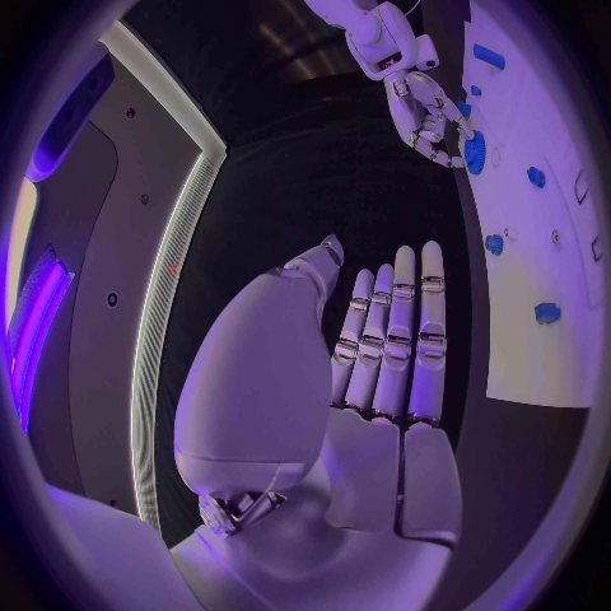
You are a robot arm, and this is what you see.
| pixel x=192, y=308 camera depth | 94.5 centimetres |
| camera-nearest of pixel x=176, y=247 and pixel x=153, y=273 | Pixel x=153, y=273 |
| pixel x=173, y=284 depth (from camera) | 110.1 centimetres |
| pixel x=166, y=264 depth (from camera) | 106.2 centimetres |
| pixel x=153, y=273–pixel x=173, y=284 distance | 18.1 centimetres |
